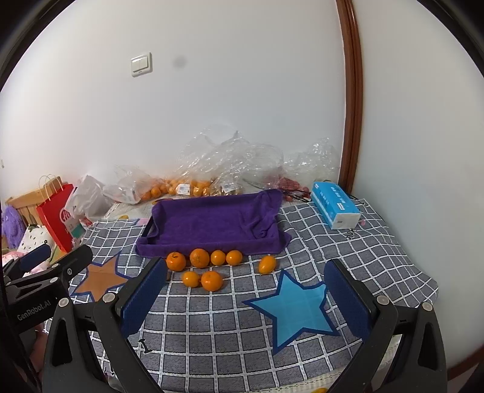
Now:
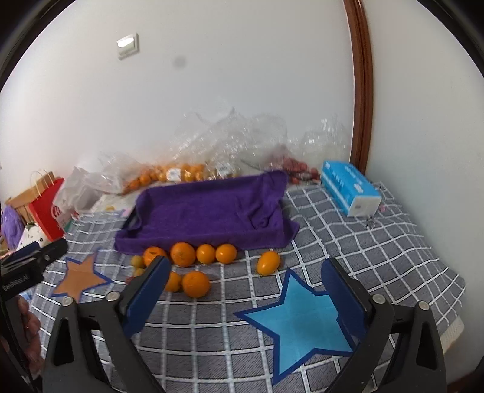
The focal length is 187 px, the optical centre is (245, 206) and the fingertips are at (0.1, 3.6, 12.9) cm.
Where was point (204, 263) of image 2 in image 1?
[216, 265]
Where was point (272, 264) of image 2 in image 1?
[270, 266]
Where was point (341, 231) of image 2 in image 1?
[325, 241]
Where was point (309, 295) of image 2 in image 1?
[299, 289]
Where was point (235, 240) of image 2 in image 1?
[241, 247]
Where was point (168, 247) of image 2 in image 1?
[187, 252]
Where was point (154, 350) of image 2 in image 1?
[179, 333]
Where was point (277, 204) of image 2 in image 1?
[274, 219]
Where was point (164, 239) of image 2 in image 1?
[182, 246]
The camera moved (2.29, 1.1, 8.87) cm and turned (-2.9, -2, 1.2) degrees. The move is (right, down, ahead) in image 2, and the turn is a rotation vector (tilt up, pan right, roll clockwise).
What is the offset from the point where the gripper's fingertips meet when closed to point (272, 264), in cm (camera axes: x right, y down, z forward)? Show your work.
In image 1: (270, 266)
Lens distortion: too large to triangulate
Depth ≈ 26.7 cm
Right of the camera ≈ 4.0 cm
Down from the camera ≈ 8.7 cm
From the fingertips = (right, down, depth) - fingertips = (4.0, 8.7, 26.7) - (0.1, 3.6, 12.9) = (3.9, 5.1, 13.8) cm
If I closed now, would that point be between the fingertips? no
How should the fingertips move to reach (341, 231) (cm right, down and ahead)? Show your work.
In image 1: (325, 241)
Lens distortion: too large to triangulate
Depth ≈ 31.8 cm
Right of the camera ≈ 18.0 cm
Down from the camera ≈ 4.8 cm
From the fingertips = (right, down, depth) - fingertips = (18.0, 4.8, 31.8) - (0.1, 3.6, 12.9) = (17.9, 1.2, 18.9) cm
If I closed now, would that point be between the fingertips? no
